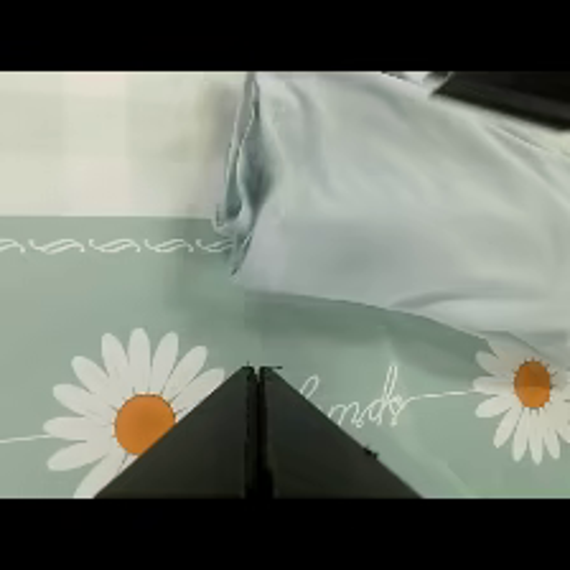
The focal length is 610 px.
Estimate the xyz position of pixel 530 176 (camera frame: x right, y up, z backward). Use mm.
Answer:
(224, 100, -515)

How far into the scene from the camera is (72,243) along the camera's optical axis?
37.3cm

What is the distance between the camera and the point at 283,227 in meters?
0.427

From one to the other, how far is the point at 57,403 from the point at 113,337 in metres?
0.050

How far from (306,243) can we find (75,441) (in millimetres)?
201

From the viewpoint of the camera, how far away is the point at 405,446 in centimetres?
44.3

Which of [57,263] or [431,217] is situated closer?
[57,263]

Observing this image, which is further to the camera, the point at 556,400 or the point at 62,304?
the point at 556,400

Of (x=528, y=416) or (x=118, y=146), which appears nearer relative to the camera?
(x=118, y=146)

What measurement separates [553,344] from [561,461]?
0.311 ft

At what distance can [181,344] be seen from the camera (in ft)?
1.280

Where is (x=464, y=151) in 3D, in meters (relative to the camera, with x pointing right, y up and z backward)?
(0.160, 0.116, -0.492)

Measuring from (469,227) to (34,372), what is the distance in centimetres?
34.0

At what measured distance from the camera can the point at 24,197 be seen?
36.6 cm

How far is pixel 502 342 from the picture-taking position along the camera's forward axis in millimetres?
487

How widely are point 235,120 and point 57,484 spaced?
10.20 inches

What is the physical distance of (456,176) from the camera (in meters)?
0.487

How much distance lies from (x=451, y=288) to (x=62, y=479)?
309mm

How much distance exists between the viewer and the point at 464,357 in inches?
18.57

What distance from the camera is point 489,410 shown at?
18.69 inches

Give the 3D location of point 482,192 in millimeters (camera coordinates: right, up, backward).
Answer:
(176, 83, -495)
